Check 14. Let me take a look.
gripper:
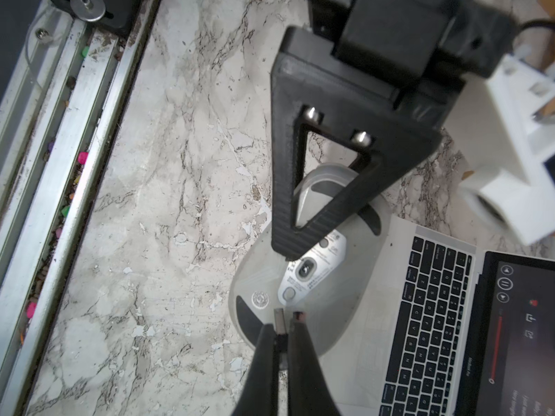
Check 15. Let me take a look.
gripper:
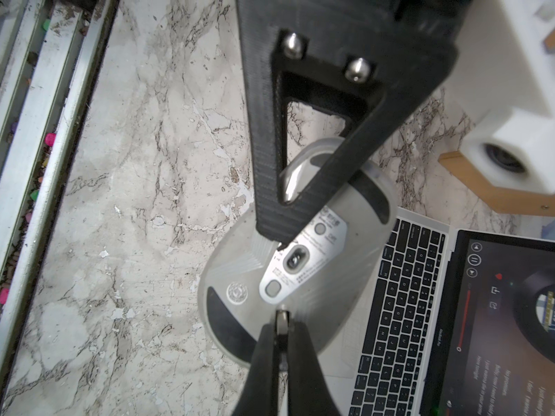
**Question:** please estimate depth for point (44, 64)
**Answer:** 8.7 inches

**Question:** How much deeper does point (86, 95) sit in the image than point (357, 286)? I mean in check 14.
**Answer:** 4.8 inches

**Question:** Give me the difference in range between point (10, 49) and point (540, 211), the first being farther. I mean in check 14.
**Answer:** 5.2 inches

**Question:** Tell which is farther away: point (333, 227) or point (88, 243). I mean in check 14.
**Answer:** Point (88, 243)

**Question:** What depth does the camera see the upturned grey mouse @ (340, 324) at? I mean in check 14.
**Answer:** 4.6 inches

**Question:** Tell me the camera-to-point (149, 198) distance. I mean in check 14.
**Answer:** 9.7 inches

